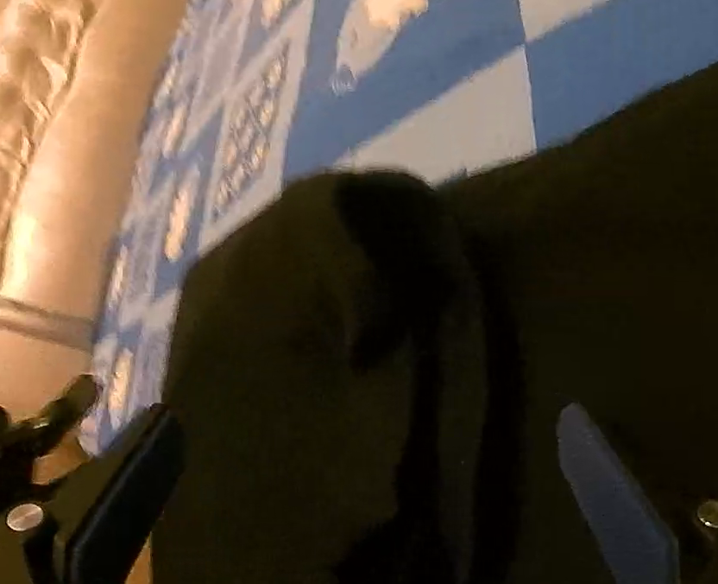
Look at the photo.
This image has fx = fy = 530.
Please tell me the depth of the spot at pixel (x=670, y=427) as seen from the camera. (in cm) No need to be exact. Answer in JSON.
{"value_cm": 11}
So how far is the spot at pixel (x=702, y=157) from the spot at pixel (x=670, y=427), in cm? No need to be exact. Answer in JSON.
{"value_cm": 7}
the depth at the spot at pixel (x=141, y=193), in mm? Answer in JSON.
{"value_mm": 1042}
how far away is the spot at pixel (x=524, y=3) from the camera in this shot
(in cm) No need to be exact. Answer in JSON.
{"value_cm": 19}
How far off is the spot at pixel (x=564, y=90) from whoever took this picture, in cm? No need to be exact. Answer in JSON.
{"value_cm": 17}
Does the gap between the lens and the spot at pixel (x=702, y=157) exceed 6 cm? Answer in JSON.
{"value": true}
